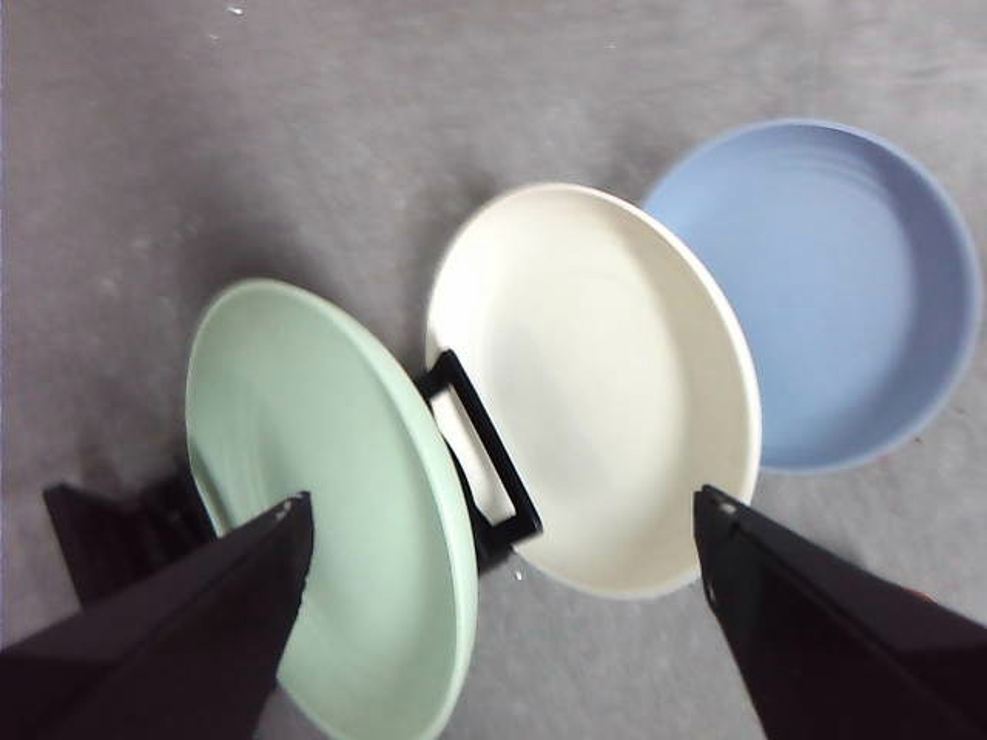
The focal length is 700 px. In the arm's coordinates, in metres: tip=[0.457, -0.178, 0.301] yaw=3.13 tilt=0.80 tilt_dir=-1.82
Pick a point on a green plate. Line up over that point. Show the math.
Green plate: pixel (332, 500)
Going straight down, the gripper lands at: (410, 598)
Offset right in the picture ≈ -0.033 m
Offset up in the picture ≈ 0.043 m
Picture right, in the arm's axes = (cos(yaw), sin(yaw)) = (cos(3.13), sin(3.13)) = (-1.000, 0.012)
Picture up, in the arm's axes = (-sin(yaw), cos(yaw)) = (-0.012, -1.000)
Move = offset right · picture right + offset up · picture up = -0.033 · (-1.000, 0.012) + 0.043 · (-0.012, -1.000) = (0.032, -0.043) m
Target = tip + move = (0.457, -0.178) + (0.032, -0.043) = (0.489, -0.221) m
Distance to move = √(0.032² + (-0.043)²) = 0.054 m
Lined up to begin with (within 0.02 m)? 0.054 ≥ 0.02, so no
